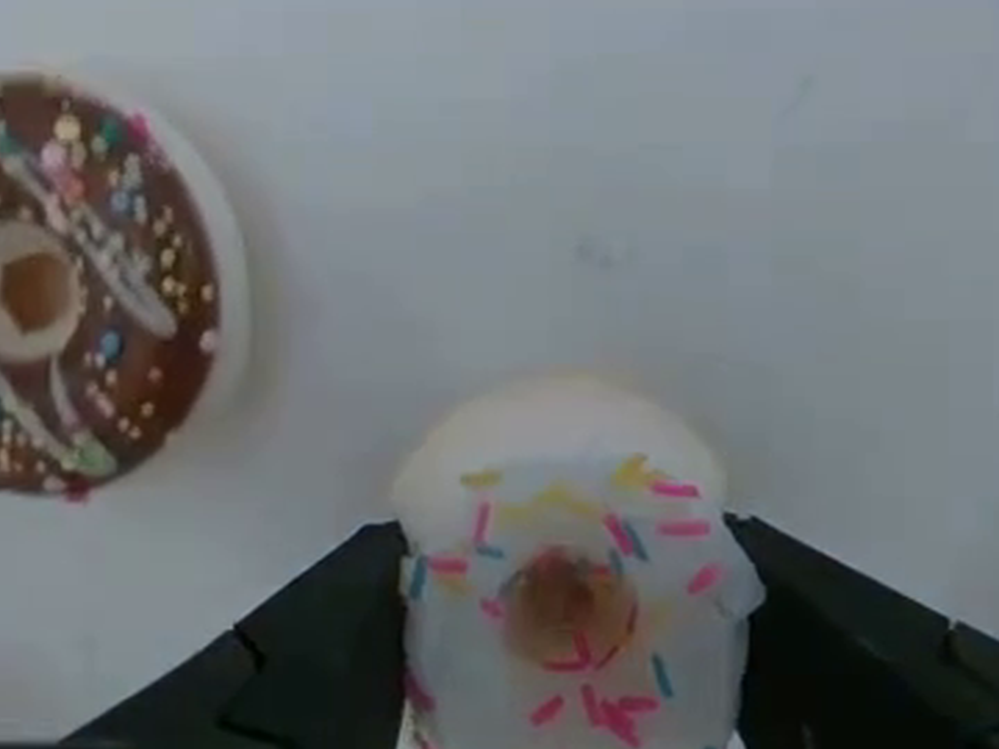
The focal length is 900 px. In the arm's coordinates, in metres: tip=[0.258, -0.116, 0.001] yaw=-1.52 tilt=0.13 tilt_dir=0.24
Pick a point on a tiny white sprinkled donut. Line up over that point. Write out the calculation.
Tiny white sprinkled donut: pixel (564, 603)
Where the gripper would land: (551, 539)
Gap right in the image ≈ 0.000 m
Gap up in the image ≈ 0.001 m
Image right, in the arm's axes = (cos(yaw), sin(yaw)) = (cos(-1.52), sin(-1.52)) = (0.051, -0.999)
Image up, in the arm's axes = (-sin(yaw), cos(yaw)) = (0.999, 0.051)
Move = gap right · image right + gap up · image up = 0.000 · (0.051, -0.999) + 0.001 · (0.999, 0.051) = (0.001, 0.000) m
New position = tip + move = (0.258, -0.116) + (0.001, 0.000) = (0.259, -0.116) m
Length of the move = √(0.001² + 0.000²) = 0.001 m
Lined up already (within 0.02 m)? 0.001 < 0.02, so yes
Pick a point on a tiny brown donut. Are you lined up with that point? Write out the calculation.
Tiny brown donut: pixel (31, 281)
Where the gripper would land: (551, 539)
Gap right in the image ≈ -0.058 m
Gap up in the image ≈ 0.032 m
Image right, in the arm's axes = (cos(yaw), sin(yaw)) = (cos(-1.52), sin(-1.52)) = (0.051, -0.999)
Image up, in the arm's axes = (-sin(yaw), cos(yaw)) = (0.999, 0.051)
Move = gap right · image right + gap up · image up = -0.058 · (0.051, -0.999) + 0.032 · (0.999, 0.051) = (0.029, 0.060) m
New position = tip + move = (0.258, -0.116) + (0.029, 0.060) = (0.287, -0.056) m
Length of the move = √(0.029² + 0.060²) = 0.067 m
Lined up (within 0.02 m)? 0.067 ≥ 0.02, so no
